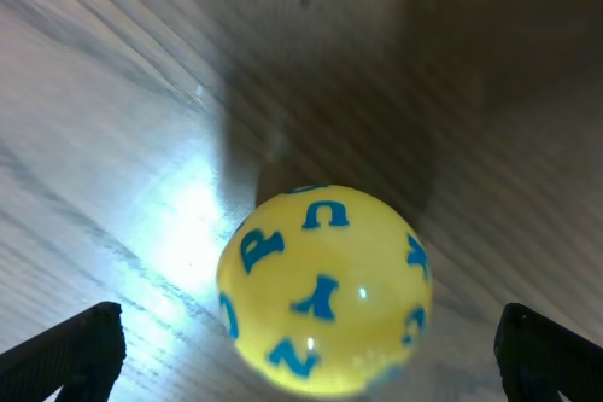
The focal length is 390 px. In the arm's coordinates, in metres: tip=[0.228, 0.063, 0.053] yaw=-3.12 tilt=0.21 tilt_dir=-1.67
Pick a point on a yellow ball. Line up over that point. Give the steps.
Yellow ball: pixel (323, 293)
Where the gripper would land: (299, 322)
Offset right in the image: about 0.006 m
Offset up in the image: about 0.007 m
Image right, in the arm's axes = (cos(yaw), sin(yaw)) = (cos(-3.12), sin(-3.12)) = (-1.000, -0.022)
Image up, in the arm's axes = (-sin(yaw), cos(yaw)) = (0.022, -1.000)
Move = offset right * image right + offset up * image up = 0.006 * (-1.000, -0.022) + 0.007 * (0.022, -1.000) = (-0.006, -0.007) m
Target = tip + move = (0.228, 0.063) + (-0.006, -0.007) = (0.222, 0.056) m
Distance to move = sqrt((-0.006)^2 + (-0.007)^2) = 0.009 m
Lined up before the move (within 0.02 m)? 0.009 < 0.02, so yes
